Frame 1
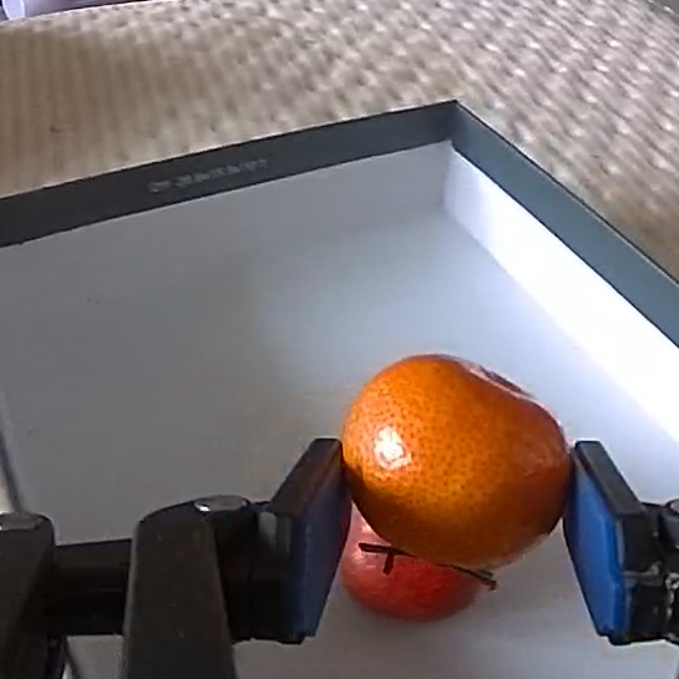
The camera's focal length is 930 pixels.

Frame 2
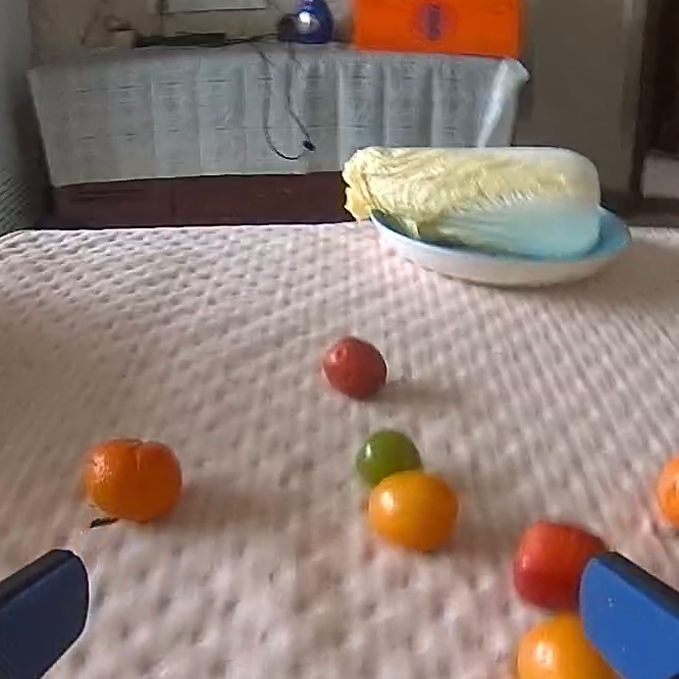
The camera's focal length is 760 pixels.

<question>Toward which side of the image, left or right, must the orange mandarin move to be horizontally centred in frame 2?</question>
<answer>right</answer>
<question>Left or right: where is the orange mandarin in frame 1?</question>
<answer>right</answer>
